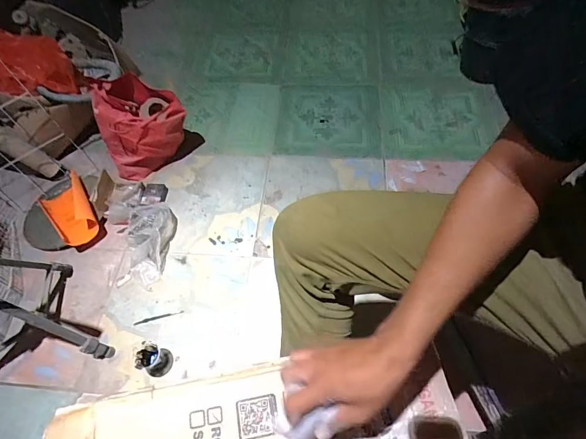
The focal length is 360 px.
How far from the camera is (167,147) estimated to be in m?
1.221

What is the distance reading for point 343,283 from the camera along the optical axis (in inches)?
19.21

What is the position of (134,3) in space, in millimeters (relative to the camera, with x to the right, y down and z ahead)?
(-845, -1153, 1943)

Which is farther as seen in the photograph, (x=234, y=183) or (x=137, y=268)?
(x=234, y=183)

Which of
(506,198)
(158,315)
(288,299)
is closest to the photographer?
(506,198)

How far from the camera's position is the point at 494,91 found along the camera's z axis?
137.8 cm

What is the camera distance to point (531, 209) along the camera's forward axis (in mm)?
352

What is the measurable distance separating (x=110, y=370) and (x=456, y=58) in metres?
1.634

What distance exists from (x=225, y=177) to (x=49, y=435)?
34.86 inches

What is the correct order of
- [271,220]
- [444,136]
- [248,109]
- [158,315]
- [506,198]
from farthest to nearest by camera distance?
1. [248,109]
2. [444,136]
3. [271,220]
4. [158,315]
5. [506,198]

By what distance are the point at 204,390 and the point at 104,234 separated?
81.4 cm

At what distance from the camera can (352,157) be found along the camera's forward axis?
4.118ft

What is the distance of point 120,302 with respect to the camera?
1037 millimetres

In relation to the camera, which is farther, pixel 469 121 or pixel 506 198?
pixel 469 121

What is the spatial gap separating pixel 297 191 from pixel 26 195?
914mm

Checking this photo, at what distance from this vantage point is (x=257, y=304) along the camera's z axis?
100.0cm

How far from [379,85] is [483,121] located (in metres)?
0.391

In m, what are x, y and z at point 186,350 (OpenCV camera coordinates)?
(-0.280, 0.344, 0.960)

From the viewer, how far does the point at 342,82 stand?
1462 millimetres

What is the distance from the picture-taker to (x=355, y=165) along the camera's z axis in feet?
4.069

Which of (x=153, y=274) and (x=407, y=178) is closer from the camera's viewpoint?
(x=153, y=274)

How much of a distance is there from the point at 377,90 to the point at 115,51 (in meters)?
0.992

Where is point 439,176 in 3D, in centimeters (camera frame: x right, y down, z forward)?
(49.0, -14.5, 122.2)
